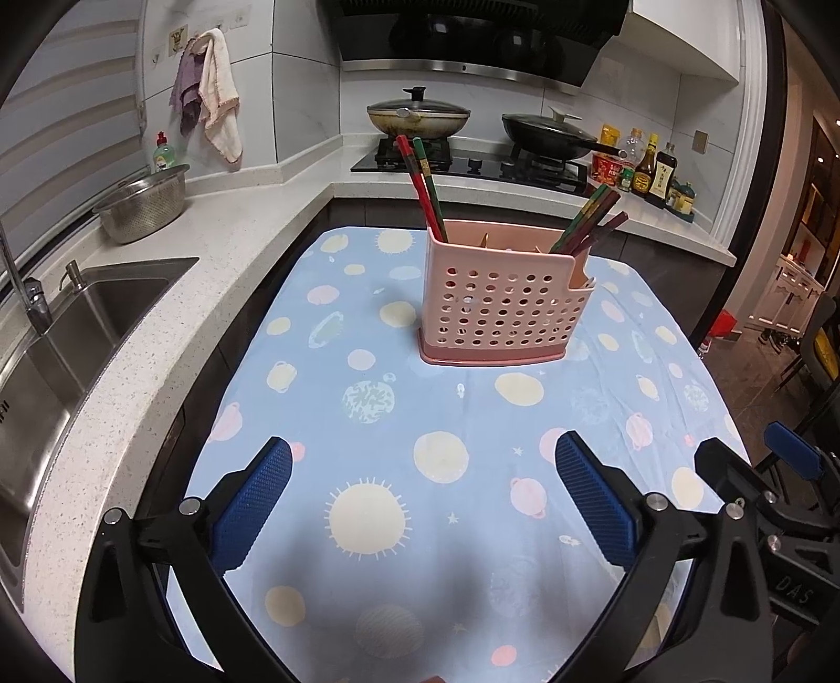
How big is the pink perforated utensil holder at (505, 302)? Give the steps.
Physical size ~ 15.9 cm
Edge pixels: (501, 366), (514, 224)
Size in the image = sqrt((514 - 501)**2 + (366 - 224)**2) = 143 px
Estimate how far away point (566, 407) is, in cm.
32.1
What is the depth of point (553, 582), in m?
0.190
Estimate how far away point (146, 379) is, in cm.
23.1
